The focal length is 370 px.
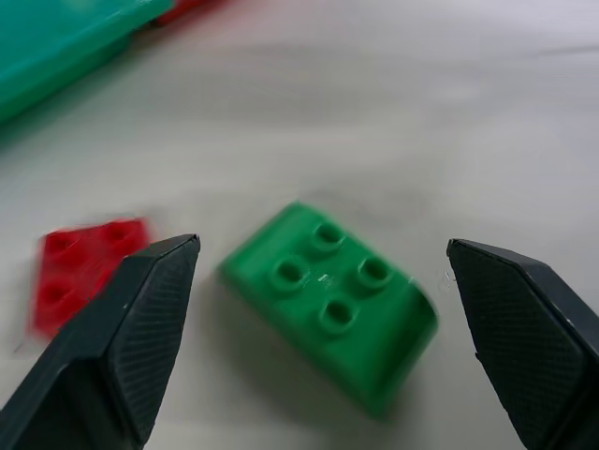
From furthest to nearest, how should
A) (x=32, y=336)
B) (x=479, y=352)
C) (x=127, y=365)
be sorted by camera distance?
(x=32, y=336)
(x=479, y=352)
(x=127, y=365)

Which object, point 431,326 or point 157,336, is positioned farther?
point 431,326

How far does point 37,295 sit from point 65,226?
0.110ft

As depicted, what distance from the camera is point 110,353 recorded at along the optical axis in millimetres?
56

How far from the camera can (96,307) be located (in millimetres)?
64

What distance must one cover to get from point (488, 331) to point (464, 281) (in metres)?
0.01

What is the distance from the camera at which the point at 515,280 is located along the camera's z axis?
0.235 ft

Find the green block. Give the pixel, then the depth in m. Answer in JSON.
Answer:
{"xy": [328, 291], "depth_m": 0.101}

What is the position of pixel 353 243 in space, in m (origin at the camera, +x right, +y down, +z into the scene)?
(0.016, 0.005, 0.110)

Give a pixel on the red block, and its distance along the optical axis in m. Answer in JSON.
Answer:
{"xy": [80, 267], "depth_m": 0.105}

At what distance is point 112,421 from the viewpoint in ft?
0.20

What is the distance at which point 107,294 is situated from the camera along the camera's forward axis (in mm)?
66

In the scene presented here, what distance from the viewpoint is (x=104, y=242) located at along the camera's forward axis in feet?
0.36

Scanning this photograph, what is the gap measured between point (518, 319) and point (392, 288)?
0.04 meters

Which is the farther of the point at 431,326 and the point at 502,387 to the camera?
the point at 431,326

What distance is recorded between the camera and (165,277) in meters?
0.07

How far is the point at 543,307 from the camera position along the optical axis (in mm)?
65

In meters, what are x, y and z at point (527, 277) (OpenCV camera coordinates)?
(0.044, 0.010, 0.070)
